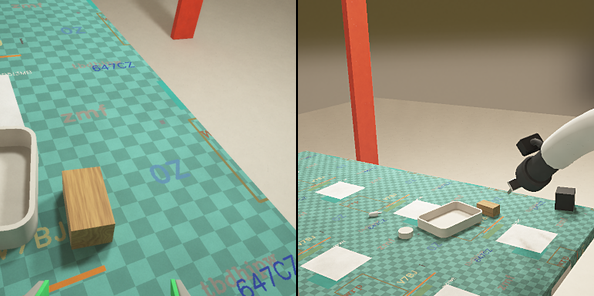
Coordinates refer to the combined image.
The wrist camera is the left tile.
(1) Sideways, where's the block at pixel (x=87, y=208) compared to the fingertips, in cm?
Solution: Centering the tool tip on the block at pixel (x=87, y=208) calls for a sideways translation of 2.4 cm left.
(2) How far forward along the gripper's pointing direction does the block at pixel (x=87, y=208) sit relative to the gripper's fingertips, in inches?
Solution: The gripper's remaining advance to be level with the block at pixel (x=87, y=208) is 3.9 in.
